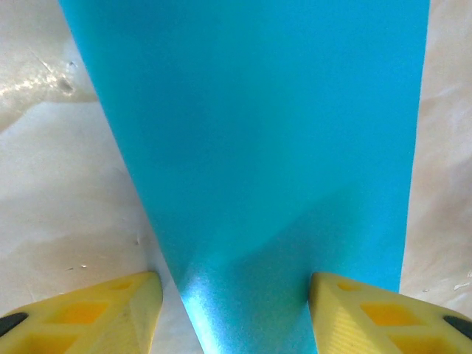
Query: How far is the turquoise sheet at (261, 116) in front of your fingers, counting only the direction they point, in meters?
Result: 0.005 meters
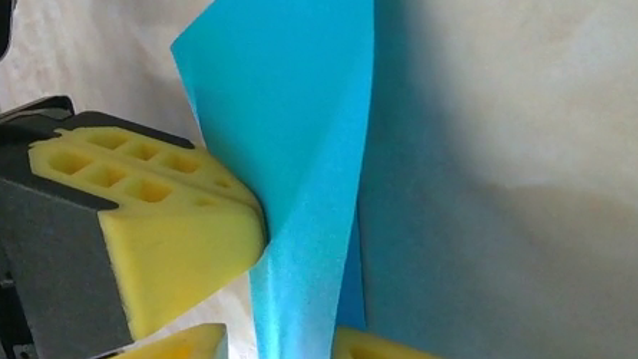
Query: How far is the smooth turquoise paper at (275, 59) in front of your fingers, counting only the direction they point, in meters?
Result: 0.044 meters
